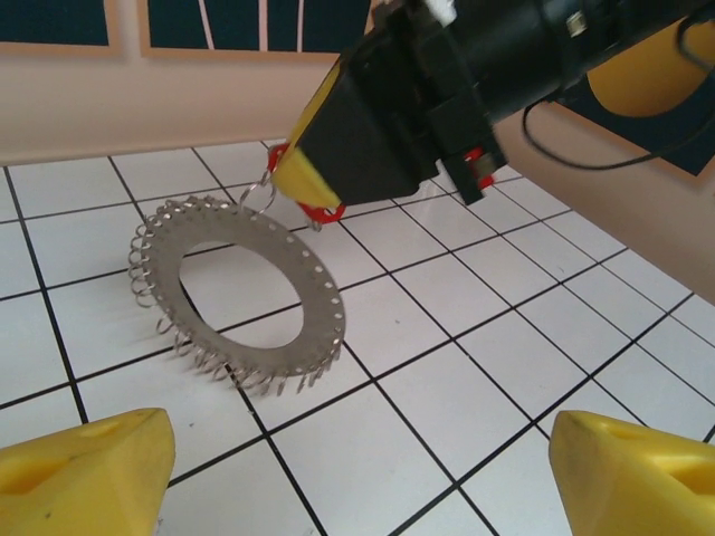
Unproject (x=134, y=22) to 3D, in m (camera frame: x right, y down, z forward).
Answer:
(-0.244, -0.274, 0.484)

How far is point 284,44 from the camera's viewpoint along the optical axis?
1.967 ft

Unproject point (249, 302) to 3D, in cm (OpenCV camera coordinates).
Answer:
(-9.6, 2.9, 40.2)

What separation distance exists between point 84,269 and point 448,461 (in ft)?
1.133

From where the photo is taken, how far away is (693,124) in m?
0.610

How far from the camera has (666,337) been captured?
50.4cm

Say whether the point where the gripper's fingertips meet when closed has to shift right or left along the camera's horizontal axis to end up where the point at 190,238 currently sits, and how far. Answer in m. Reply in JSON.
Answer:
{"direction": "left", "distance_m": 0.097}

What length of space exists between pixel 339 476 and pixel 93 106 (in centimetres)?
48.8

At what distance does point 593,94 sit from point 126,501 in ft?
2.687

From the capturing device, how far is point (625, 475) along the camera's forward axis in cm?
7.0

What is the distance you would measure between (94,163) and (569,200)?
72.2 cm

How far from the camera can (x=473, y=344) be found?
0.426 metres

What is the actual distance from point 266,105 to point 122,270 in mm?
352

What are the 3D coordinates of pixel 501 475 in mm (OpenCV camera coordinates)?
(110, 154, 330)

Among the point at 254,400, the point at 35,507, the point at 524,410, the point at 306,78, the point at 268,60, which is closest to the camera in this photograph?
the point at 35,507

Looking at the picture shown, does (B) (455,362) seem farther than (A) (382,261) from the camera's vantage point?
No

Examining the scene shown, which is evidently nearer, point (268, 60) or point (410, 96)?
point (410, 96)

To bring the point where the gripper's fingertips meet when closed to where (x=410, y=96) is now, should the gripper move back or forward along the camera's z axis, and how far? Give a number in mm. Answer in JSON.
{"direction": "forward", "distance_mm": 84}

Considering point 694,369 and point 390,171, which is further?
point 694,369

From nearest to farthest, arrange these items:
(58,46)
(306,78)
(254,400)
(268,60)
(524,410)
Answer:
1. (254,400)
2. (524,410)
3. (58,46)
4. (268,60)
5. (306,78)

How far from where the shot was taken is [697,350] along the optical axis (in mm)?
499

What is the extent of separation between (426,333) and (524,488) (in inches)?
6.01

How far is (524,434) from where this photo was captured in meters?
0.362

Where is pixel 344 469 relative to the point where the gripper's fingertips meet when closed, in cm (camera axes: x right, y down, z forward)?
(-0.9, 10.5, 21.3)

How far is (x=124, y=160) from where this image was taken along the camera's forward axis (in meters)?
0.522

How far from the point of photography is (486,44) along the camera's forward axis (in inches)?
6.39

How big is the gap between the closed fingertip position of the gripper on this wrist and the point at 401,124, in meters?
0.134
